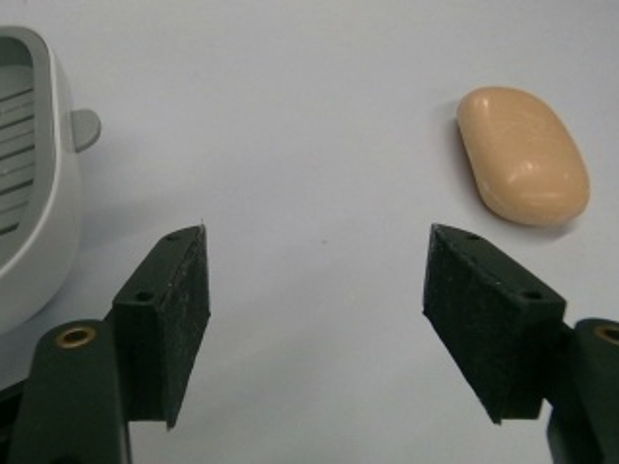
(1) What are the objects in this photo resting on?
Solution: They are resting on a plain, pale, flat surface.
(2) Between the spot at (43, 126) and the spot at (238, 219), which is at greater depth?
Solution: The spot at (238, 219)
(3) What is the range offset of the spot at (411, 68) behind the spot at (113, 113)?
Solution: Approx. 70 mm
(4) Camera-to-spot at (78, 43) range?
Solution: Approx. 241 mm
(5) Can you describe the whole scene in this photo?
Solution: Two black gripper jaws reach in from the bottom corners over a plain, pale surface. A smooth, tan, rounded bar that looks like soap lies at the upper right. At the left edge is part of a light grey container with a slotted inside and a small tab on its side.
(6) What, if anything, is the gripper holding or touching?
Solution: The gripper isn't holding anything; its jaws are open and empty.
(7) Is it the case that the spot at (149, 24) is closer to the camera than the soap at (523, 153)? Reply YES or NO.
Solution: NO
